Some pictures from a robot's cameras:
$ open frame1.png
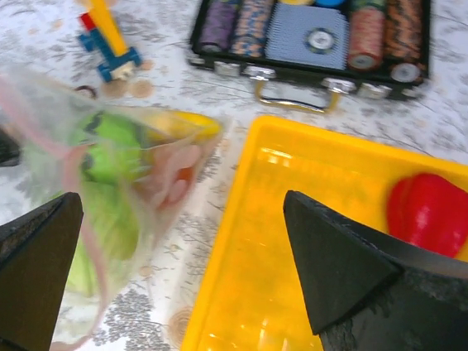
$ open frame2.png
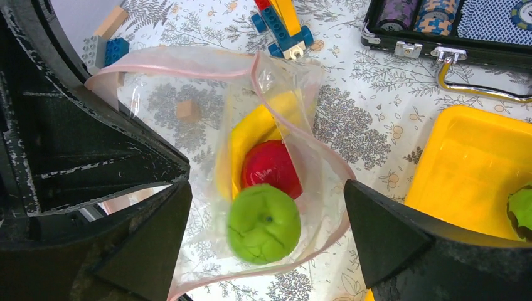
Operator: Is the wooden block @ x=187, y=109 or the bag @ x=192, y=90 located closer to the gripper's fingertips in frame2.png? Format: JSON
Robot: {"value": "wooden block"}
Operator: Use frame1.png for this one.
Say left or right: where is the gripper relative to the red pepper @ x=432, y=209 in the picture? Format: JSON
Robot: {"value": "left"}
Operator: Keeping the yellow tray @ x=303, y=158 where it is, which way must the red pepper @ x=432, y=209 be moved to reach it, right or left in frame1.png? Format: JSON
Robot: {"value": "left"}
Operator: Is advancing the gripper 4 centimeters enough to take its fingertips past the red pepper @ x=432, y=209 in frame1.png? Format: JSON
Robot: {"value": false}
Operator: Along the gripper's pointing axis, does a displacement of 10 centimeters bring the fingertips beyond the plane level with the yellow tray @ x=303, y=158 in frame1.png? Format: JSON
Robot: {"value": false}
